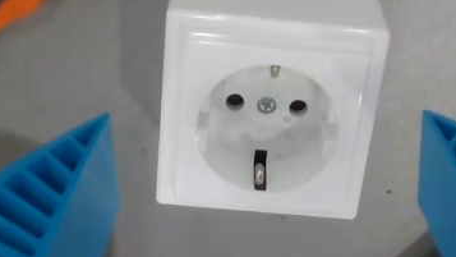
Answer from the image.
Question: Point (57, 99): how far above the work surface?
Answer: Its height is 0.0cm.

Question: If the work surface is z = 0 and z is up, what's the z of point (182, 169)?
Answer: Its height is 4.9cm.

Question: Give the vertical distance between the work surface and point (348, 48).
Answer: Its height is 4.7cm.

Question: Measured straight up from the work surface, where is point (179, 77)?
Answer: It's 4.6cm up.

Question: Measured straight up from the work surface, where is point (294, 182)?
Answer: It's 4.8cm up.

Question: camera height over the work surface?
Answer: The camera is at 24.3cm.

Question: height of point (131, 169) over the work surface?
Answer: It's 0.0cm up.

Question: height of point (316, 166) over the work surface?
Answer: Its height is 4.7cm.

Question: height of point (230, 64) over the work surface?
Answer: It's 4.7cm up.

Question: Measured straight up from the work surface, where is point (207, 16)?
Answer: It's 4.5cm up.

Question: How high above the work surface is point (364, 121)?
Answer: Its height is 4.5cm.

